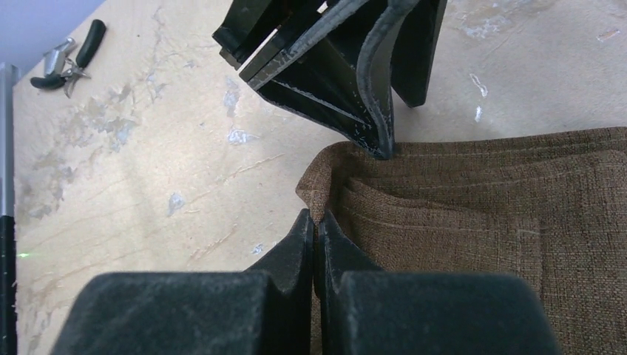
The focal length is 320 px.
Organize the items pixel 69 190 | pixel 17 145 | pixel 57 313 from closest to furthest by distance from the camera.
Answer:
pixel 57 313 < pixel 69 190 < pixel 17 145

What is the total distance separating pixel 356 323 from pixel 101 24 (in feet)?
1.538

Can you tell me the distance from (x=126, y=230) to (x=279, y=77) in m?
0.199

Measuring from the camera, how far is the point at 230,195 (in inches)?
8.80

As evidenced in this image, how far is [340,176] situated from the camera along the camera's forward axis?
182 millimetres

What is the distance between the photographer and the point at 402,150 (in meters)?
0.180

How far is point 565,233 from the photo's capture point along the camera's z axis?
5.36 inches

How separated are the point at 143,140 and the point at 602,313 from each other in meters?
0.321

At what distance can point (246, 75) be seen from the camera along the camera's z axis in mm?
134

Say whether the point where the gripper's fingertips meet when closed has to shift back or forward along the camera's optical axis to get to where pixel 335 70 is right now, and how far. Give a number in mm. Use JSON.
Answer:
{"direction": "back", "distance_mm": 23}

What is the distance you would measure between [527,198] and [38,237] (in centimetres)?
38.9

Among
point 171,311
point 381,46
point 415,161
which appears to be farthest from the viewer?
point 415,161

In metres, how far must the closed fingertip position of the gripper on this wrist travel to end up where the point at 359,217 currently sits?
0.035

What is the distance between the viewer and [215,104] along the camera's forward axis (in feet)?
0.852

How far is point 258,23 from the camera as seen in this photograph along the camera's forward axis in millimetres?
112

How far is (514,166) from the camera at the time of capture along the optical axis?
15.2 cm

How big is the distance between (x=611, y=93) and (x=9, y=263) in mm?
470

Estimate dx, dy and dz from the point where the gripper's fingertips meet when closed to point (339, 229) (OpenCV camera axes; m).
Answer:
(0.009, 0.001, -0.035)

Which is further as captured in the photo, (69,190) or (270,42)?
(69,190)

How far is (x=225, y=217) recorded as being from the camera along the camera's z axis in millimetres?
219

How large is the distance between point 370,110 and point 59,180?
33.2 centimetres

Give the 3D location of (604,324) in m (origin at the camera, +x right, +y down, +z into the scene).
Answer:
(0.110, 0.054, 0.122)

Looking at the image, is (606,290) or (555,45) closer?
(606,290)

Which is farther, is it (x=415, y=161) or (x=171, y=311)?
(x=415, y=161)

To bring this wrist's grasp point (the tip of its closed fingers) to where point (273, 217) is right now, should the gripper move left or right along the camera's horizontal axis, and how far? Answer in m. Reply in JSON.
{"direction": "left", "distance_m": 0.027}

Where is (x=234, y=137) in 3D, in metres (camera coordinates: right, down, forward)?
(-0.064, -0.034, 0.240)

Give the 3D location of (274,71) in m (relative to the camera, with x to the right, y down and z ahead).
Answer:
(-0.017, -0.041, 0.119)
